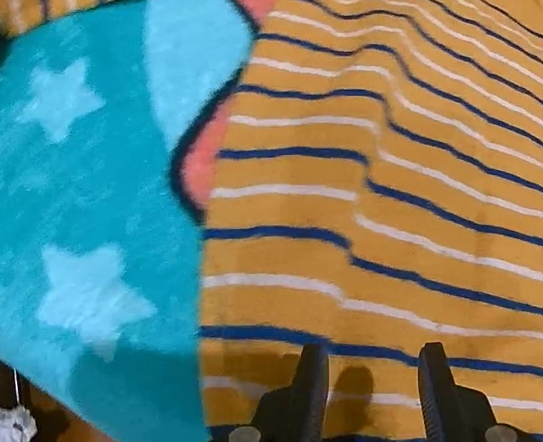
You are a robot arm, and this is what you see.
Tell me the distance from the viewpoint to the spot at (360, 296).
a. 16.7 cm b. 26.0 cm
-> a
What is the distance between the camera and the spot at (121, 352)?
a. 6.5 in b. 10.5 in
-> a
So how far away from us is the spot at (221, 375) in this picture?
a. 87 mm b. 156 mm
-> b
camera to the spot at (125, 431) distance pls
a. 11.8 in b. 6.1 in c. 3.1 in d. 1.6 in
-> b
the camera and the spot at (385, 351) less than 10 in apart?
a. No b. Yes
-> b
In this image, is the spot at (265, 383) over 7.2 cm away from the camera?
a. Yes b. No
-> a
